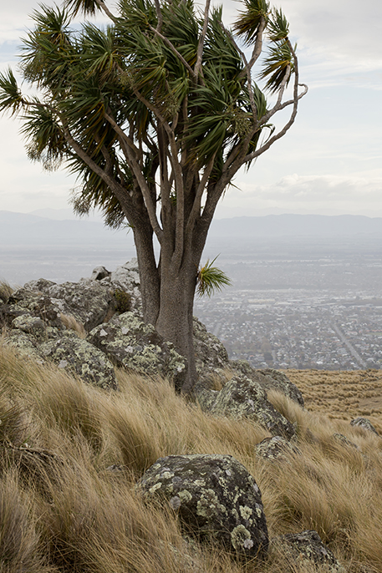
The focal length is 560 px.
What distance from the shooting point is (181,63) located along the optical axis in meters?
9.89

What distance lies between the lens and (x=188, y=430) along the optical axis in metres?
5.62

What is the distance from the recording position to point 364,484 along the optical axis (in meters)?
5.60

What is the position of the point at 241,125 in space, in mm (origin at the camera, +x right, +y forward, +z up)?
(890, 9633, 2869)

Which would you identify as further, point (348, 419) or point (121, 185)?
point (348, 419)

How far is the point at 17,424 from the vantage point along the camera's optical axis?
4.22 metres

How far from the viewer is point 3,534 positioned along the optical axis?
2.79 metres

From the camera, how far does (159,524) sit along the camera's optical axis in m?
3.24

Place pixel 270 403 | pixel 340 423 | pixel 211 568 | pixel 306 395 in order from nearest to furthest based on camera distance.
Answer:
1. pixel 211 568
2. pixel 270 403
3. pixel 340 423
4. pixel 306 395

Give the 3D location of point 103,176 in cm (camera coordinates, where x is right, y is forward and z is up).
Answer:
(-178, 1110, 224)

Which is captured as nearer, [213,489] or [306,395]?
[213,489]

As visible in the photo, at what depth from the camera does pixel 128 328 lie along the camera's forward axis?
9521 millimetres

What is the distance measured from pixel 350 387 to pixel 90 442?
2602 centimetres

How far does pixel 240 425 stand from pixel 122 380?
1.89 meters

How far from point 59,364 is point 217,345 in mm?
8209

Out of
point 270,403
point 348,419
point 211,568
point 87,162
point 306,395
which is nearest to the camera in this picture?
point 211,568

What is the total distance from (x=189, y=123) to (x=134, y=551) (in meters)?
8.19

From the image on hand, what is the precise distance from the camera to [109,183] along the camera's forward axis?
441 inches

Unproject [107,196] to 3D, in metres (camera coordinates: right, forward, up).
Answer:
(-1.93, 12.70, 2.10)

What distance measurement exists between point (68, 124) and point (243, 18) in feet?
13.4

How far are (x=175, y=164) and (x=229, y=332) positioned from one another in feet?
232

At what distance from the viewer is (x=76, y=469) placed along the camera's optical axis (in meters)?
3.65

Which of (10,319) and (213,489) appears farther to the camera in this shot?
(10,319)
